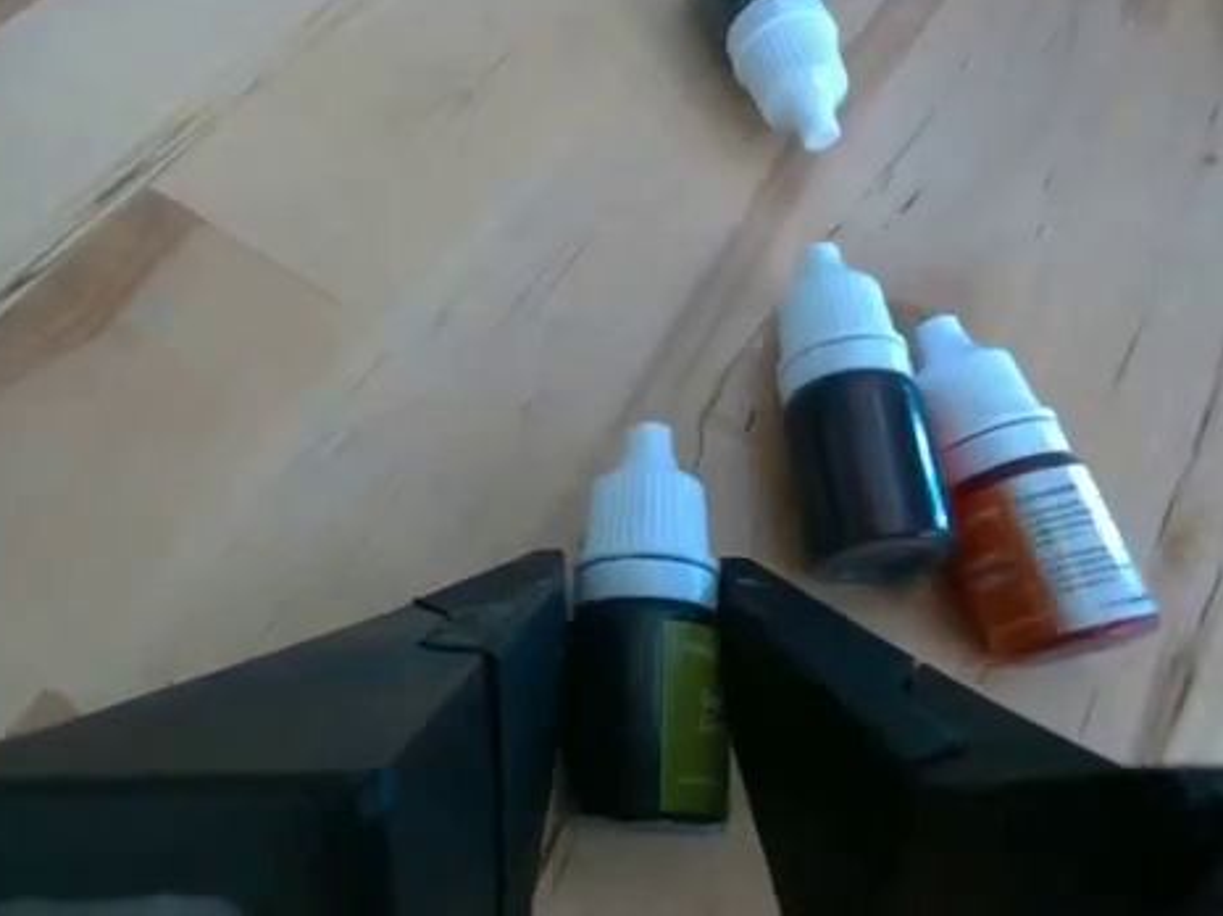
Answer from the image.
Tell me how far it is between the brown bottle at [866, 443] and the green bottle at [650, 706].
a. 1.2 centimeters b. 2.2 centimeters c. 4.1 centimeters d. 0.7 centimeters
c

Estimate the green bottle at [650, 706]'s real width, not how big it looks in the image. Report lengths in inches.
0.6 inches

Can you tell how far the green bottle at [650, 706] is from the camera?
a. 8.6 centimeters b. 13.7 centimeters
a

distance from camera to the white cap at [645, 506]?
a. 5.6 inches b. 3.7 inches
b

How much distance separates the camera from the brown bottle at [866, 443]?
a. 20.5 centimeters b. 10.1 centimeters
b

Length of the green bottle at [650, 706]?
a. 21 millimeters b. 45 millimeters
b

